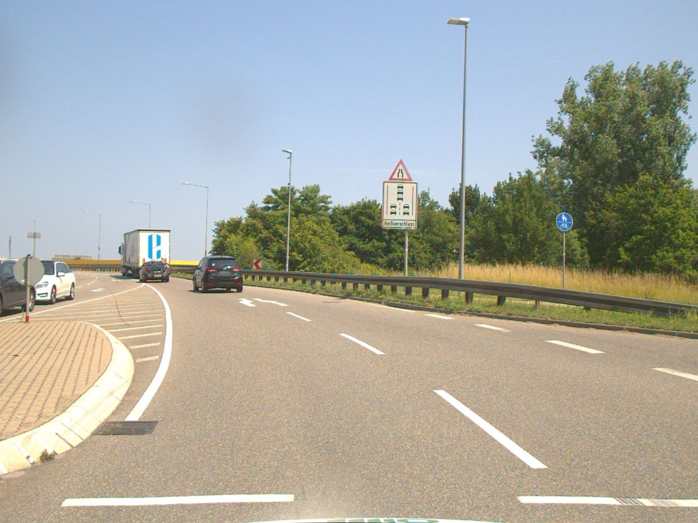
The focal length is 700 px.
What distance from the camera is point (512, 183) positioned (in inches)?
2698

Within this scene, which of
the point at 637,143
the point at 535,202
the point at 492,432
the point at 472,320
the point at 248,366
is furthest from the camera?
the point at 637,143

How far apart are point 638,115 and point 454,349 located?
66601 millimetres

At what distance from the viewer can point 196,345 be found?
1216cm

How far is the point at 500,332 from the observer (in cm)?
1330

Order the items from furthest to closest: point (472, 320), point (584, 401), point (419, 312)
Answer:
point (419, 312) > point (472, 320) > point (584, 401)

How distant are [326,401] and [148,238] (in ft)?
174

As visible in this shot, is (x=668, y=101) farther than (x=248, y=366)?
Yes

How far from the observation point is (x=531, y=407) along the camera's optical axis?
7.05 meters

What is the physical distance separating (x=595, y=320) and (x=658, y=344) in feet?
8.45

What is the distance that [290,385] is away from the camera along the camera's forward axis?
27.1 feet

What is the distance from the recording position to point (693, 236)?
58634mm

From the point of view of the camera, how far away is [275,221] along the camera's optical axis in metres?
66.8

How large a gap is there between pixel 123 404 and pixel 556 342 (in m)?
7.42

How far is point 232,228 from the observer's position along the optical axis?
67835 mm

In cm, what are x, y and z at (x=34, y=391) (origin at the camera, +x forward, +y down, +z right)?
(713, 125, -319)

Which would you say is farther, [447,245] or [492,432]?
[447,245]

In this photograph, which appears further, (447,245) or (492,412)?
(447,245)

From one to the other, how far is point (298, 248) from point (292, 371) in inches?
1875

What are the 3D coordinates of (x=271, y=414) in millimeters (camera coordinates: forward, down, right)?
(6755, 1398, -742)

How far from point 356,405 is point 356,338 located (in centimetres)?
540

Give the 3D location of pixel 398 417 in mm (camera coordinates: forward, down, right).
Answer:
(6667, 1405, 469)

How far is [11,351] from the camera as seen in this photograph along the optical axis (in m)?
10.2
